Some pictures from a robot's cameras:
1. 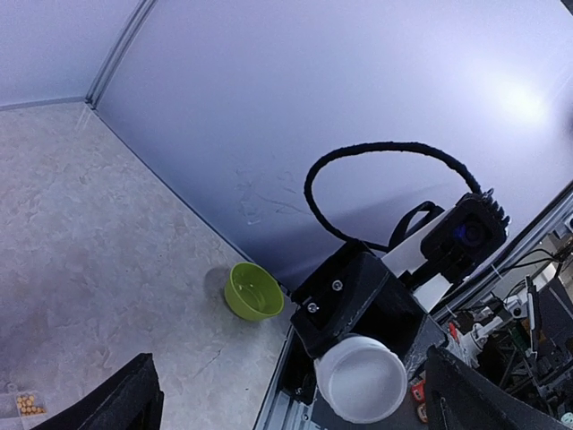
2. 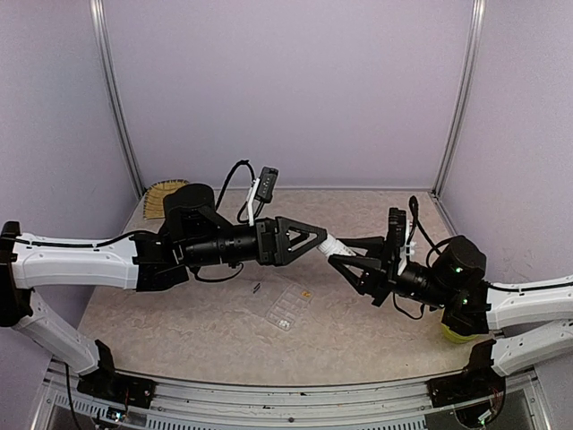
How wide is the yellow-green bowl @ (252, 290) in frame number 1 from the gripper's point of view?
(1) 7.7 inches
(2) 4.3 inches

(2) 4.3 inches

